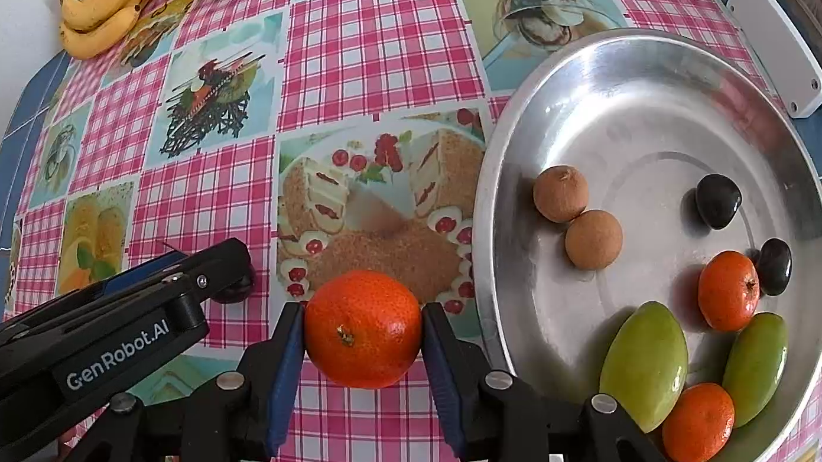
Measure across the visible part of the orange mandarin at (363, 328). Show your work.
Real size ≈ 3.9 cm
Edge pixels: (363, 269), (363, 389)
Apparent size = 389 - 269 = 120 px
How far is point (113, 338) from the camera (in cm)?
7.2
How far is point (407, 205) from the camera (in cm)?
17.8
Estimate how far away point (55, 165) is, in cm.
30.8
